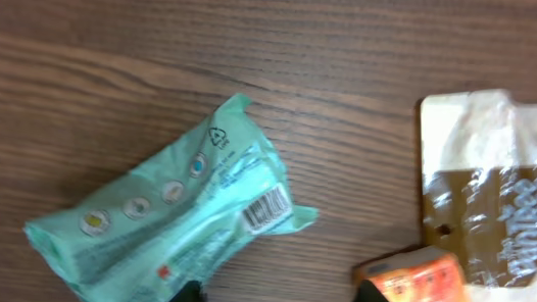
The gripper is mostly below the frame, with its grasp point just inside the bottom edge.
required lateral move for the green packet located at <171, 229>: Left
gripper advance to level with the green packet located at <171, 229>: 4.9 centimetres
